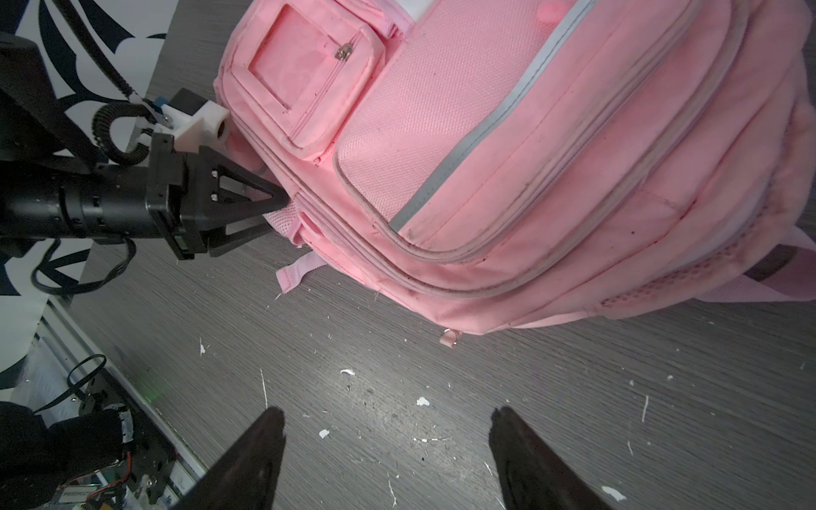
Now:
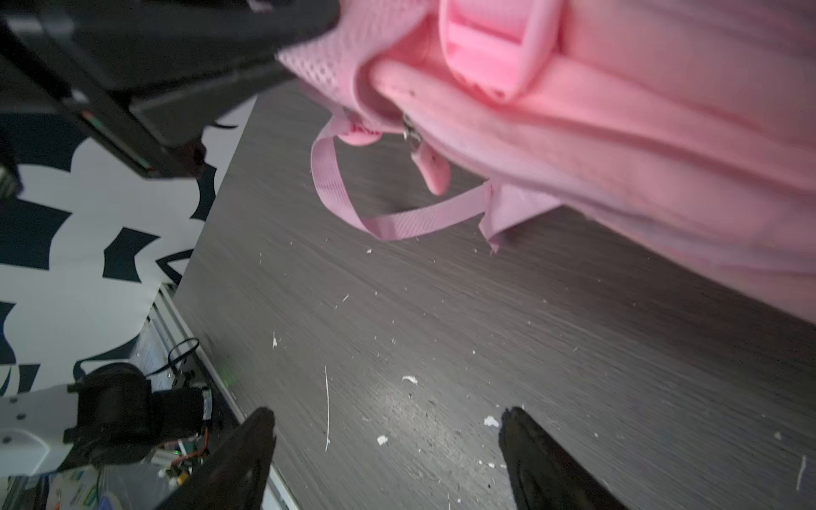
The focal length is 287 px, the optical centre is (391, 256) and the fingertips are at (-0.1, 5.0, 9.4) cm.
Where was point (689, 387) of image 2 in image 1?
[574, 352]
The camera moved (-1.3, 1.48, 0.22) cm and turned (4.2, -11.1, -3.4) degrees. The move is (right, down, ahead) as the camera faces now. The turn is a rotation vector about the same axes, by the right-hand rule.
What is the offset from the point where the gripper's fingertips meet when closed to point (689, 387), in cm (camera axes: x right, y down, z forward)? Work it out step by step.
In image 1: (574, 352)
Lens distortion: small
With the camera's turn undone = (574, 352) rotated by (-4.2, 11.1, 3.4) degrees = (664, 409)
Shift in x = 664 - 689 = -25 px
Pixels from centre = 664 - 391 = 273 px
Depth = (focal length × move right - pixels from centre × move ahead) / shift = (287 × (-1.3) - 273 × 0.22) / (-25) = (-373.1 - 60.06) / (-25) = -433.16 / (-25) = 17.3 cm
Right of the camera ≈ 18.1 cm
Down from the camera ≈ 7.4 cm
Offset = (right, down, depth) - fingertips = (18.1, 7.4, 17.3) - (-0.1, 5.0, 9.4) = (18.2, 2.4, 7.9) cm
Between the fingers? no
